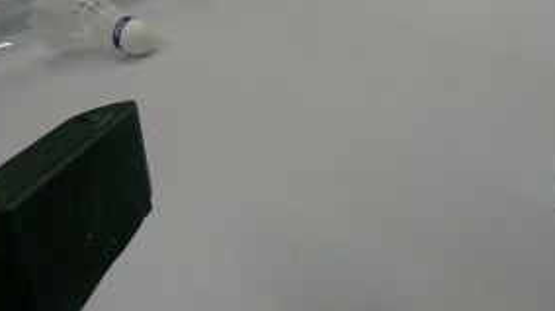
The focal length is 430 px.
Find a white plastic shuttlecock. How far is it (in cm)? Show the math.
Position in the image: (81, 22)
Endpoints: (70, 50), (108, 0)
Apparent span = √((108 - 70)² + (50 - 0)²) = 63 px
True span ≈ 4.7 cm
Depth = focal length × true span / apparent span = 430 × 4.7 / 63 = 32.1 cm
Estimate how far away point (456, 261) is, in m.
0.154
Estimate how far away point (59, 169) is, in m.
0.063
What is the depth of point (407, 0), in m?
0.357
